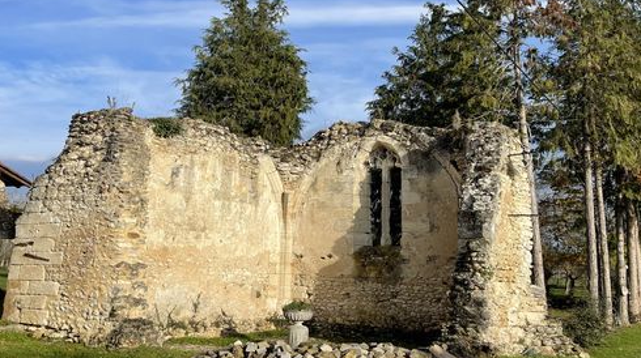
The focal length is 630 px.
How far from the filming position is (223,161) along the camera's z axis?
1749cm

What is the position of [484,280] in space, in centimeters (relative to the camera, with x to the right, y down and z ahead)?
(378, 234, 1530)

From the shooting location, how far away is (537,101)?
23.6 m

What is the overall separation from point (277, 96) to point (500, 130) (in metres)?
15.5

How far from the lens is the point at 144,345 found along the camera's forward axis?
13.6m

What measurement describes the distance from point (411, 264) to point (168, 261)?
23.5 feet

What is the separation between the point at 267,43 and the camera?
31.4 m

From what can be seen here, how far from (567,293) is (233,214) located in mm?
26950

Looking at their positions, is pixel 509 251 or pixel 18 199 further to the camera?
pixel 18 199

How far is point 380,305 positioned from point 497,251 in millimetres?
4297

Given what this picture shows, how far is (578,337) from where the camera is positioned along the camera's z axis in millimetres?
17673

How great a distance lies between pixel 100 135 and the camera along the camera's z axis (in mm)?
15098

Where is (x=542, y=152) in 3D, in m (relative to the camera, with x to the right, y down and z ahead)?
(8.28, -1.04, 24.70)

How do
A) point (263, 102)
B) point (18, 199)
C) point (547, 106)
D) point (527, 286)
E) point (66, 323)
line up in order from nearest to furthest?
point (66, 323), point (527, 286), point (547, 106), point (263, 102), point (18, 199)

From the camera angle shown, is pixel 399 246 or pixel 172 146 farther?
pixel 399 246

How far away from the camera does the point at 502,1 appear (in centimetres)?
2249

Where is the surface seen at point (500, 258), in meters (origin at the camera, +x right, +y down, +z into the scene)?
(4.38, 1.93, 16.19)

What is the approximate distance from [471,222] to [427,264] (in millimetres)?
3014

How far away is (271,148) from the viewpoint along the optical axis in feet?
66.5

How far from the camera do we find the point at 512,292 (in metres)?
16.4

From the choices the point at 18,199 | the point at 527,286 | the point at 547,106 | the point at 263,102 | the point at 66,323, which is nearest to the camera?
the point at 66,323

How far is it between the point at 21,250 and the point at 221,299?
534cm

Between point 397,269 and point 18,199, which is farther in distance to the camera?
point 18,199
